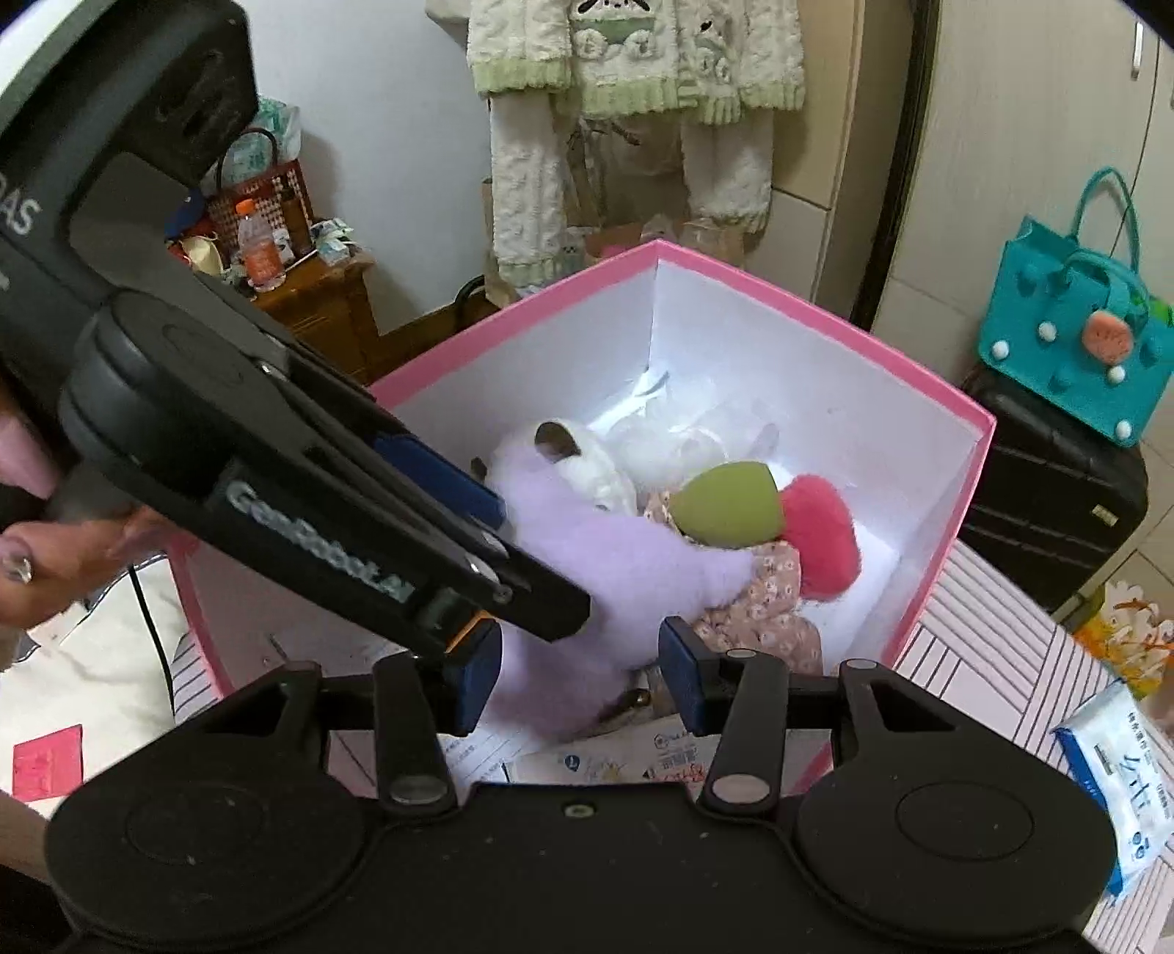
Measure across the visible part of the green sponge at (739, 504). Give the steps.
Real size ≈ 4.9 cm
Opposite edges: (673, 521), (777, 495)
Size in pixels = √((777 - 673)² + (521 - 495)²) = 107 px
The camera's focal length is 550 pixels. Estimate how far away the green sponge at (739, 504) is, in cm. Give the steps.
Distance = focal length · real size / size in pixels = 550 · 4.9 / 107 = 25.2 cm
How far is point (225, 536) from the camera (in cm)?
6.9
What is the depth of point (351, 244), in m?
0.88
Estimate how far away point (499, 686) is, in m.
0.20
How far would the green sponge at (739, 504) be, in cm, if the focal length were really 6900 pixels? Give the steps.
Distance = focal length · real size / size in pixels = 6900 · 4.9 / 107 = 316.0 cm
